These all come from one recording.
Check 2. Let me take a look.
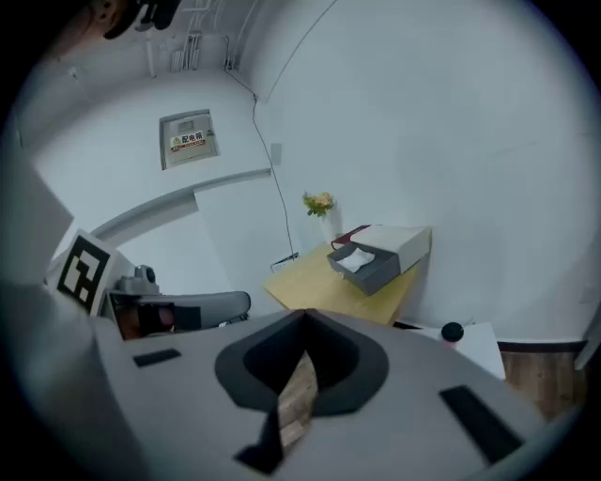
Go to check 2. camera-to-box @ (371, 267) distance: 0.418 m
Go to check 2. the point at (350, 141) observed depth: 0.629 m
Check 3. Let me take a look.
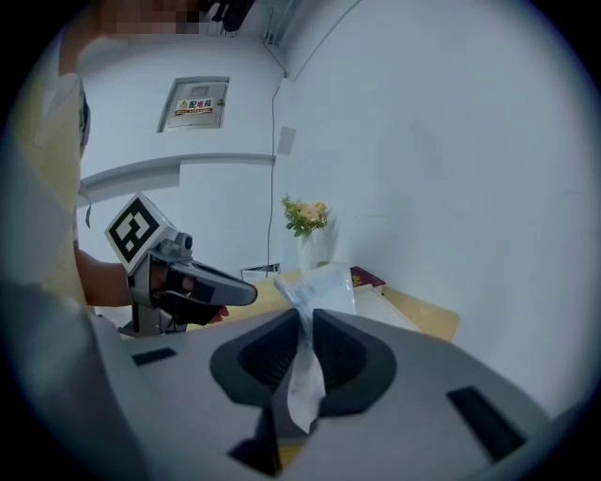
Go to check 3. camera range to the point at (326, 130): 0.579 m
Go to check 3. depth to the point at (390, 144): 0.335 m
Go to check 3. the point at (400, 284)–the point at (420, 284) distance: 0.062 m
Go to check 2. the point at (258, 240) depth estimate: 1.127 m
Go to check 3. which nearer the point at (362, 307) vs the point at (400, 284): the point at (362, 307)
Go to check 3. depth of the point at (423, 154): 0.258 m
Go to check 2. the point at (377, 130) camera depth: 0.498 m
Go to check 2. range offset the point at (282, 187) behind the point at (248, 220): 0.176 m
